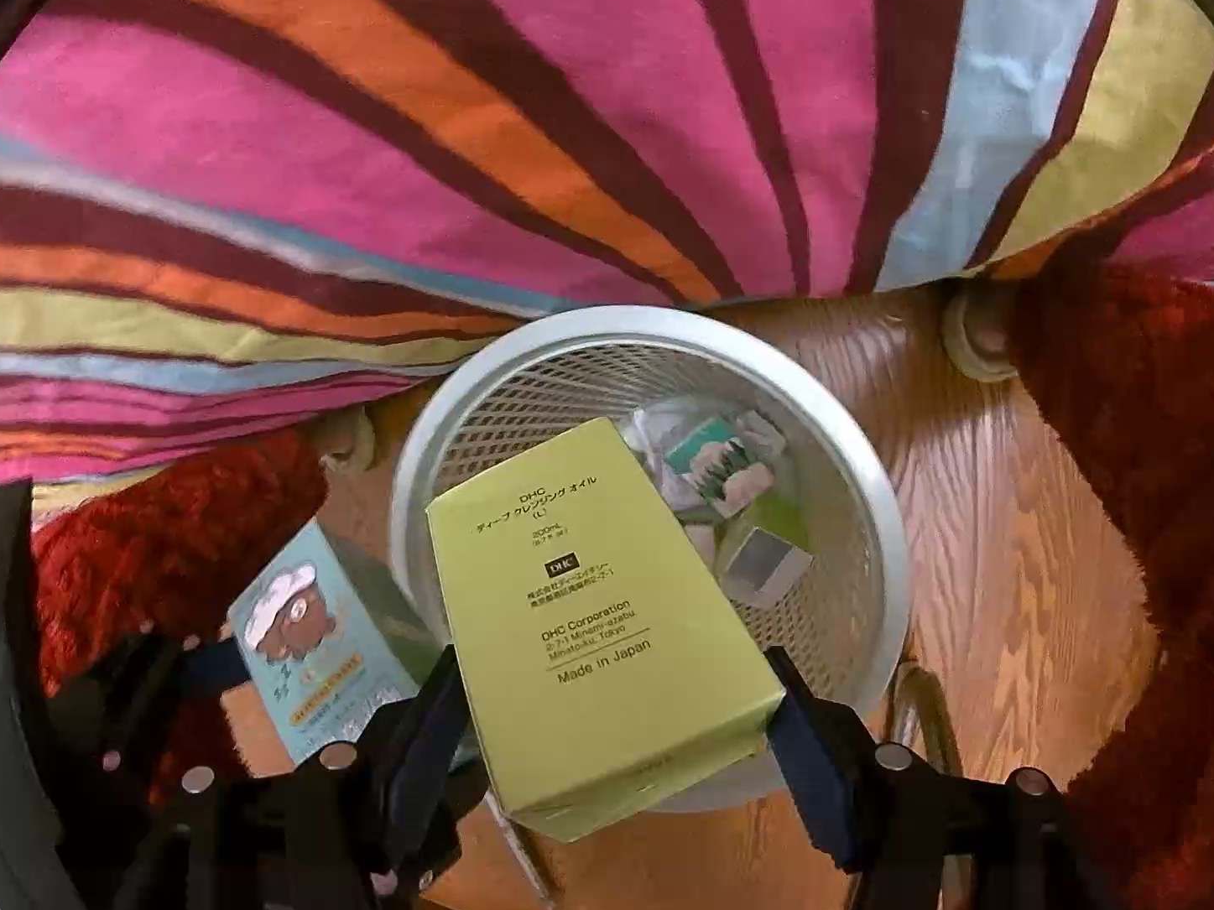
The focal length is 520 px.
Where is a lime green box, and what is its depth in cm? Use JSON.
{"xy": [613, 675], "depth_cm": 8.8}
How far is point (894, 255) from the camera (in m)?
0.148
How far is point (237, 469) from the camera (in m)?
0.307
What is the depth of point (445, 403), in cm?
22.0
